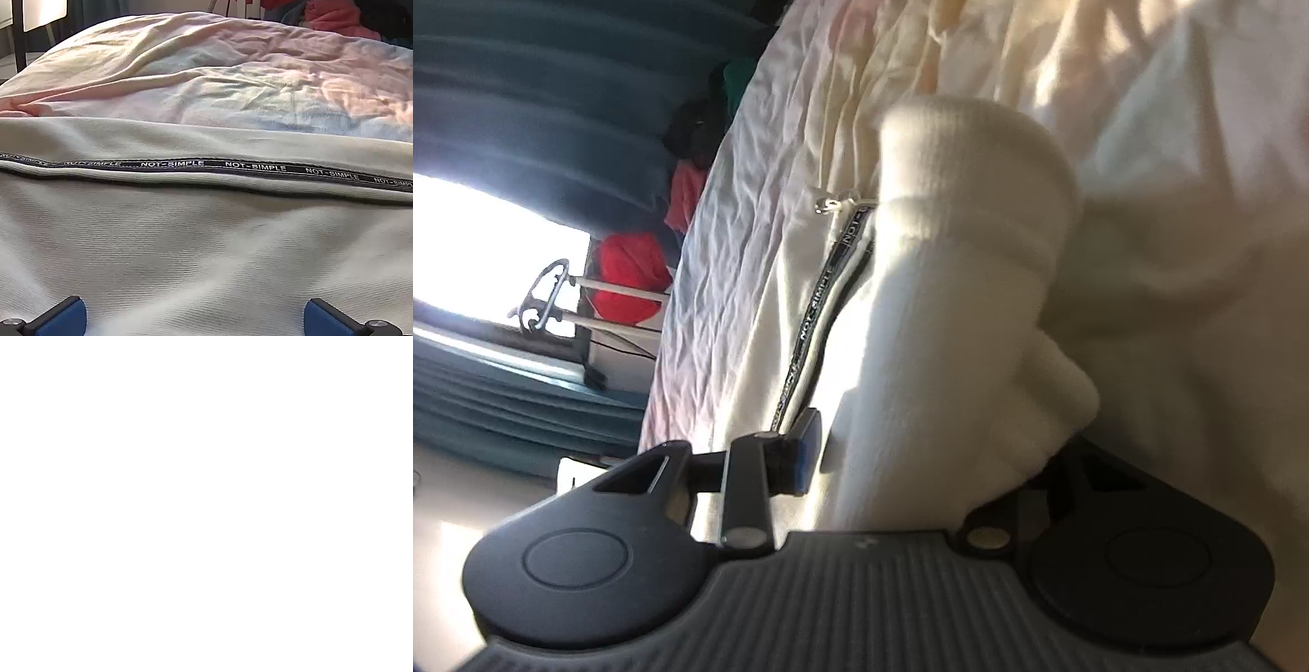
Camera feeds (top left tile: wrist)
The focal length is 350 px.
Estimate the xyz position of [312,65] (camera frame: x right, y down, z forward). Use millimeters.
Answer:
(174, -173, 541)

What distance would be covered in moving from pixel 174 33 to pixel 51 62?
217 millimetres

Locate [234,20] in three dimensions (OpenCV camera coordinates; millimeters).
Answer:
(56, -296, 648)

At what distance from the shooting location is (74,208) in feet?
0.67

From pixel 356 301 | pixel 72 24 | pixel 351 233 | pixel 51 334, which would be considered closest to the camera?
pixel 51 334

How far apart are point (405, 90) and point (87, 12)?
5.560ft

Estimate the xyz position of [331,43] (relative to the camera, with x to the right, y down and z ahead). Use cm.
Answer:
(24.6, -25.5, 62.8)

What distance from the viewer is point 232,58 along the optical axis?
535mm

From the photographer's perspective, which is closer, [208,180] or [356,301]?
[356,301]

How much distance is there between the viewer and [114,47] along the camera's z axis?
1.722ft

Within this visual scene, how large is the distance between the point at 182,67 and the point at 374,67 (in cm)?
34.6

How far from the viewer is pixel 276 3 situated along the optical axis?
1.33 metres

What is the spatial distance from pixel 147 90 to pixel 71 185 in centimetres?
22.0

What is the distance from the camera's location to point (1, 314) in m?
0.13

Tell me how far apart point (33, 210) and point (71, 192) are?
28mm

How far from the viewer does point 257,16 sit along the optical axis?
1.36m

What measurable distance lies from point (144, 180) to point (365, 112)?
1.077 ft

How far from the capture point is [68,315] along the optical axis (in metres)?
0.11

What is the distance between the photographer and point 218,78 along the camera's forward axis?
0.46m

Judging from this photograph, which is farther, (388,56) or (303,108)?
(388,56)

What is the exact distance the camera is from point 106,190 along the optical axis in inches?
8.60

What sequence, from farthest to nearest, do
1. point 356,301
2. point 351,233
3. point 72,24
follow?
1. point 72,24
2. point 351,233
3. point 356,301
